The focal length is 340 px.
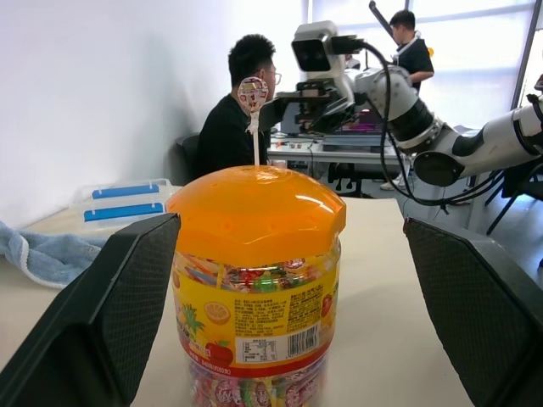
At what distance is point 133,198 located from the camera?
68.9cm

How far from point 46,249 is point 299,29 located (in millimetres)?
462

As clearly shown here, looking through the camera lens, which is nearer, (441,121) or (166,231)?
(166,231)

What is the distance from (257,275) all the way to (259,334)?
37 millimetres

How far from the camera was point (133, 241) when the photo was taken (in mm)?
72

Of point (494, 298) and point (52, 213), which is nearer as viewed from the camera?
point (494, 298)

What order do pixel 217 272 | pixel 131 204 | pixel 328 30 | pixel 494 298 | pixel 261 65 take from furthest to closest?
pixel 261 65
pixel 131 204
pixel 328 30
pixel 217 272
pixel 494 298

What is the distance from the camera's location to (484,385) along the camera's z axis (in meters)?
0.066

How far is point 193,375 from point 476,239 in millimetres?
225

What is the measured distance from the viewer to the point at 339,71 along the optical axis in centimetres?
37.8

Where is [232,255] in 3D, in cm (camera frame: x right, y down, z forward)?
(-2.1, 2.8, 18.8)

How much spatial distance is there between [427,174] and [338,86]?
18.1 cm

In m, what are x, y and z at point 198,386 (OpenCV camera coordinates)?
(-0.051, 0.131, 0.240)

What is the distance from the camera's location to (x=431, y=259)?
8.7cm

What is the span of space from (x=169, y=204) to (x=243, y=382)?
12.7 cm

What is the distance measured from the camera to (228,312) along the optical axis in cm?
19.5

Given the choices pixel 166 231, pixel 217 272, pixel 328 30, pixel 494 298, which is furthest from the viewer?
pixel 328 30

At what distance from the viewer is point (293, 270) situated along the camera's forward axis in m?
0.198

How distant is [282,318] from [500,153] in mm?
353

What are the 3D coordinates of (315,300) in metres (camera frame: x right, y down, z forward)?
(0.028, 0.059, 0.205)

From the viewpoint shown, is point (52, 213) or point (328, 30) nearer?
point (328, 30)

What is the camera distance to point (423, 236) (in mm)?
93

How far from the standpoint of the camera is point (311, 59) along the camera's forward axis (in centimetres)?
36.8
